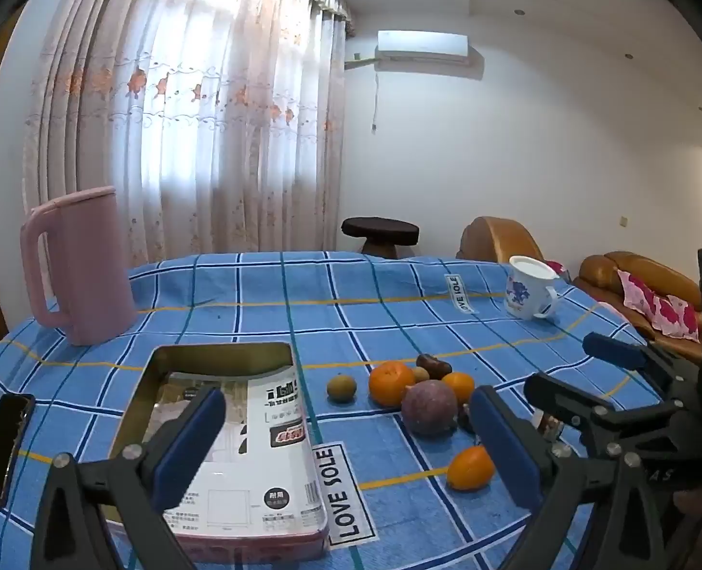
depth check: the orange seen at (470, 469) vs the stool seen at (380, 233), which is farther I think the stool.
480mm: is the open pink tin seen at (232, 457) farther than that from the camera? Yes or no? no
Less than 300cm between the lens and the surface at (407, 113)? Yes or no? yes
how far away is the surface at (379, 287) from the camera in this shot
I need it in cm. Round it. Depth: 51cm.
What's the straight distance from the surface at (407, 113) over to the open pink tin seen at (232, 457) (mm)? That's roughly 2743mm.
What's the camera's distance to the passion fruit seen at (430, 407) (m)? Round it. Around 0.22m.
